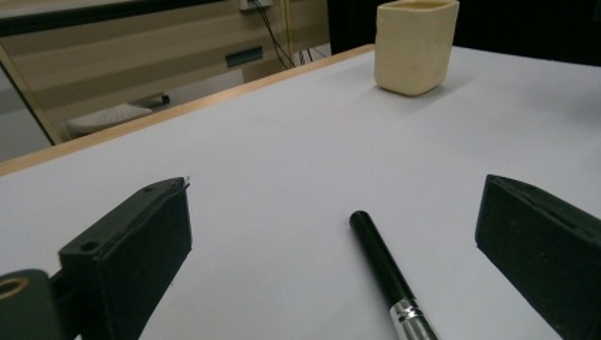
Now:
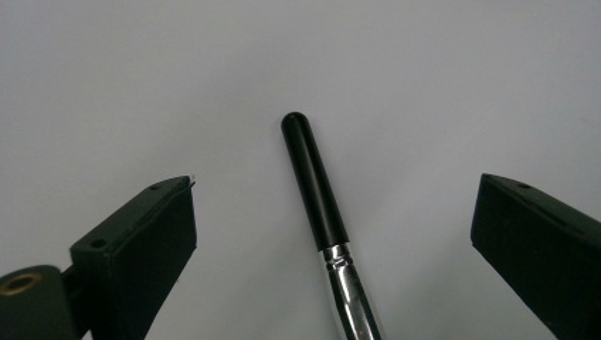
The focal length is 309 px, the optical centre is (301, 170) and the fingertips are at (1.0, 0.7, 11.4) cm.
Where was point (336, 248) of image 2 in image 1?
[406, 303]
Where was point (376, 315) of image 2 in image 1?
out of view
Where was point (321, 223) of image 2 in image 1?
[389, 282]
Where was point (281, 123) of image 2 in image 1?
[349, 219]
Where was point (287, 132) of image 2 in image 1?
[354, 224]
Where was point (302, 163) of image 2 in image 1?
[369, 242]
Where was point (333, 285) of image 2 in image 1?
[407, 333]
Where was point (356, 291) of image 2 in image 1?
[428, 335]
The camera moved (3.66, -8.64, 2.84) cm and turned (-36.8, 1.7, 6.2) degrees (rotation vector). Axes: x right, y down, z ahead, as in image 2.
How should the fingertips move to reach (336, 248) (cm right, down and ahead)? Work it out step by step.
Same point in image 1: (406, 303)
Lens distortion: small
With the camera's turn undone = (406, 303) rotated by (36.8, -1.7, -6.2) degrees = (393, 85)
Parallax in y = 85 - 248 = -163 px
Pixels from centre = 85 - 170 = -85 px
Depth = (focal length * move down - pixels from centre * move ahead) / parallax = (309 * (-8.64) - (-85) * 2.84) / (-163) = (-2669.76 - (-241.4)) / (-163) = -2428.36 / (-163) = 14.9 cm
Right of the camera = (x - centre x) * depth / focal length = (336 - 301) * 14.9 / 309 = 1.7 cm
Down from the camera = (y - centre y) * depth / focal length = (248 - 170) * 14.9 / 309 = 3.8 cm
Offset = (right, down, depth) - fingertips = (1.7, 3.8, 14.9) - (1.0, 0.7, 11.4) = (0.7, 3.1, 3.5) cm
Would the fingertips close on that exact spot? no
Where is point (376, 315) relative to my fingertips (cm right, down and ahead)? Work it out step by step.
Same point in image 1: out of view, so can't triangulate
Estimated depth: about 14.4 cm
Right of the camera = (x - centre x) * depth / focal length = (376 - 301) * 14.4 / 309 = 3.5 cm
Down from the camera = (y - centre y) * depth / focal length = (315 - 170) * 14.4 / 309 = 6.8 cm
Offset = (right, down, depth) - fingertips = (3.5, 6.8, 14.4) - (1.0, 0.7, 11.4) = (2.5, 6.1, 3.0) cm
Would the fingertips close on that exact spot? no
